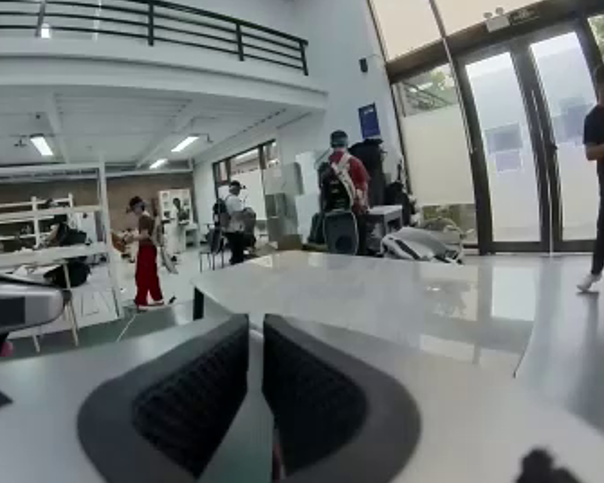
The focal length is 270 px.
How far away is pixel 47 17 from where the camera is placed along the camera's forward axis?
4.969ft

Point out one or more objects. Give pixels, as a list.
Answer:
- table (395, 289)

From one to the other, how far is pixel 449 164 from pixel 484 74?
124.2 centimetres

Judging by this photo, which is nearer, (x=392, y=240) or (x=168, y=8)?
(x=392, y=240)

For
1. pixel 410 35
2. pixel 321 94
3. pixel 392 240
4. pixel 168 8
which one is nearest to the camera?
pixel 392 240

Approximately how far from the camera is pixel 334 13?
349.8 cm

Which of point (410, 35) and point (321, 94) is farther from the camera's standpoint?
point (321, 94)

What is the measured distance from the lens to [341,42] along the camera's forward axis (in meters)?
3.587

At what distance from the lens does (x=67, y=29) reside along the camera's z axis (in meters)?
1.702

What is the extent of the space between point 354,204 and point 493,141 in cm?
213.3

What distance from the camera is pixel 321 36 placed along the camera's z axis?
148.38 inches

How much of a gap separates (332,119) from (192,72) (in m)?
2.312

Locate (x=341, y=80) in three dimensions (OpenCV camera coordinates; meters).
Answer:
(0.693, -2.472, 3.789)

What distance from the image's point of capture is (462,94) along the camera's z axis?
9.835ft

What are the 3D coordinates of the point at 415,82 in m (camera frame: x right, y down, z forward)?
(1.701, -2.178, 3.385)

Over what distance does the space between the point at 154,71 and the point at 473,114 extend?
12.851ft

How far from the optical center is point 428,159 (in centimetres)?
359.5

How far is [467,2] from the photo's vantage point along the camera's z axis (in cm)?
247.0
